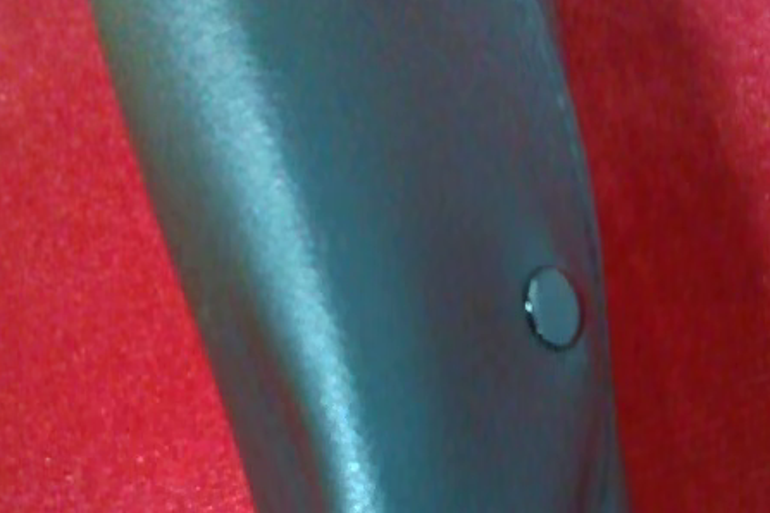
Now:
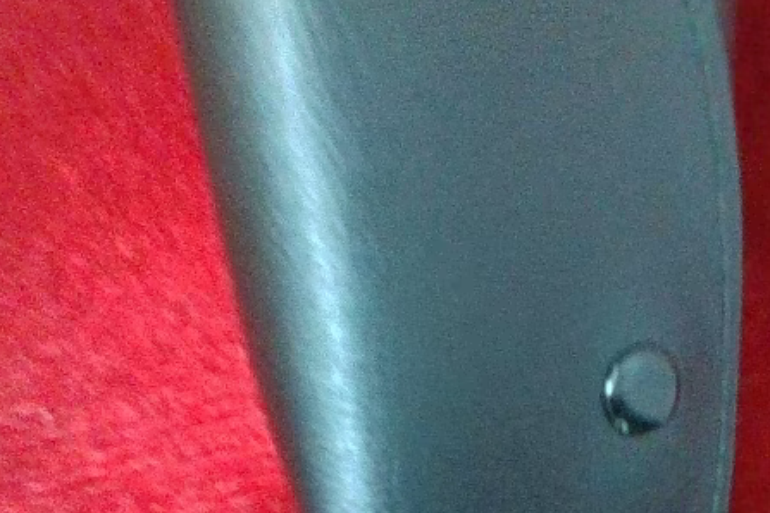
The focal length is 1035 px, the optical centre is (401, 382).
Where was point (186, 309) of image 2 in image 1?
[184, 498]
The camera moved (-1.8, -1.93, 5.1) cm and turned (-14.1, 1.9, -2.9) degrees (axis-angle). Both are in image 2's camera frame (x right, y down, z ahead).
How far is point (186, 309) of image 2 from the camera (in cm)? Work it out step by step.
In image 1: (184, 498)
Lens distortion: small
With the camera's turn undone = (184, 498) rotated by (14.1, -1.9, 2.9) degrees = (148, 230)
Parallax in y = 230 − 309 = -79 px
Pixels from centre = 230 − 382 = -152 px
Depth = (focal length × move down − pixels from centre × move ahead) / parallax = (1035 × (-1.93) − (-152) × 5.1) / (-79) = (-1997.55 − (-775.2)) / (-79) = -1222.35 / (-79) = 15.5 cm
